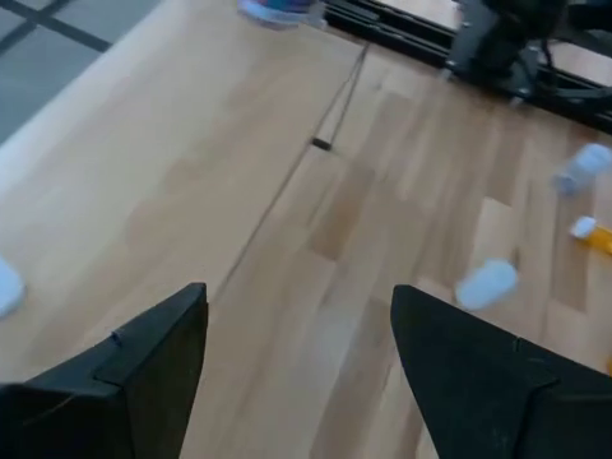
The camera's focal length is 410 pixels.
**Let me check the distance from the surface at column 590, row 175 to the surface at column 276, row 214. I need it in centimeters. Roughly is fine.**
38 centimeters

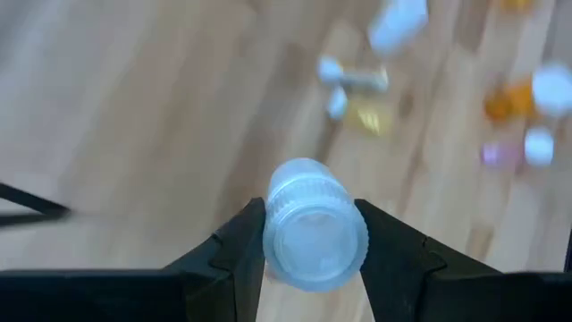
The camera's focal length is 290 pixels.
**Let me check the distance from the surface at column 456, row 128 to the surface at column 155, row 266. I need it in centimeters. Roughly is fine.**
35 centimeters

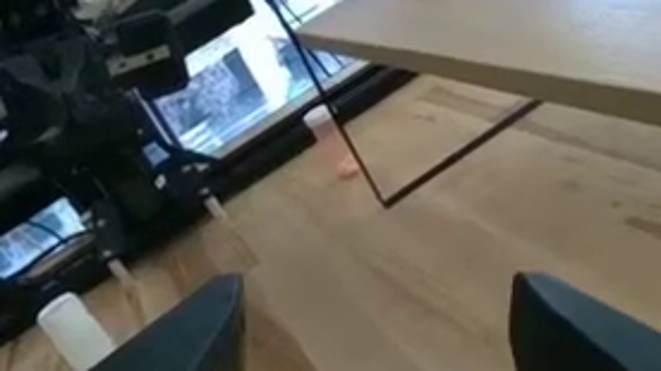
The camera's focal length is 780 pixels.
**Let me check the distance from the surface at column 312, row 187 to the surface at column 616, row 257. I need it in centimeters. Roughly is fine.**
32 centimeters

